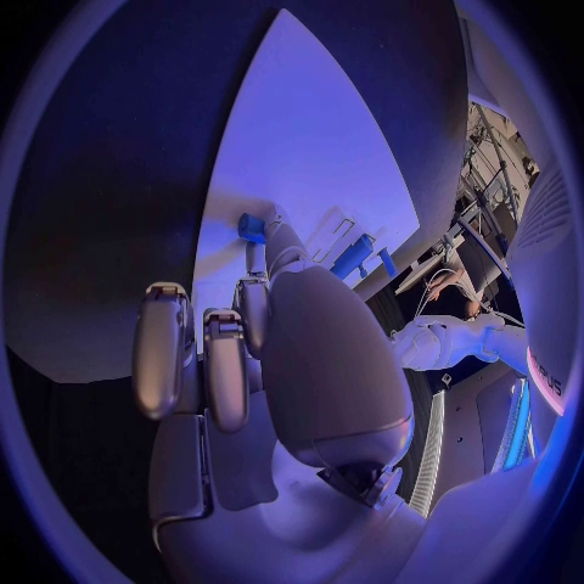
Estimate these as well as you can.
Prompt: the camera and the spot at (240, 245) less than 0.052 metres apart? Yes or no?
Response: No.

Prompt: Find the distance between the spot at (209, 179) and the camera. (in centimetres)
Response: 8.1 centimetres.

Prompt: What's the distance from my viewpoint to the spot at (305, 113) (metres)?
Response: 0.070 metres.

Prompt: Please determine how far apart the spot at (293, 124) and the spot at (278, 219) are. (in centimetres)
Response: 5.0 centimetres.

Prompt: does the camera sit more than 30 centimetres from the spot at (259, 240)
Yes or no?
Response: No.

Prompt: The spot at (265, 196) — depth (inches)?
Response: 4.1 inches.

